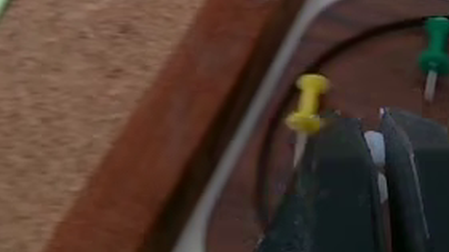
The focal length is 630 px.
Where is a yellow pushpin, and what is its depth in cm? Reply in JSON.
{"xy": [310, 90], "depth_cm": 14.3}
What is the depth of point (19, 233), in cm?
12.6
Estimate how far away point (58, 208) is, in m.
0.13
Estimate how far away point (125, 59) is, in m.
0.15
